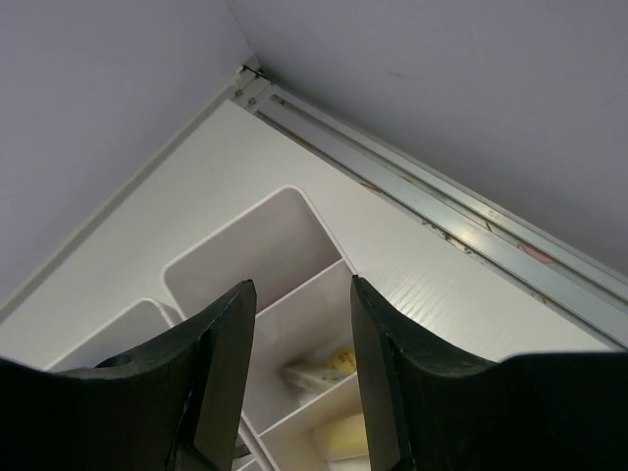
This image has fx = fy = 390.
<question>Could you estimate how far point x=188, y=324 is from the camera in mm?</question>
<answer>About 100 millimeters</answer>
<question>Camera distance of point x=349, y=234 in mm?</question>
<answer>About 345 millimeters</answer>
<question>camera to point x=549, y=17 distance pls
[mm]</question>
<answer>About 188 millimeters</answer>
<question>What's nearer the camera in this picture, point x=497, y=41 or point x=31, y=310?</question>
<answer>Point x=497, y=41</answer>
<question>Camera distance of point x=194, y=205 in mm?</question>
<answer>About 416 millimeters</answer>
<question>Say the depth of point x=260, y=24. [mm]</question>
<answer>About 427 millimeters</answer>
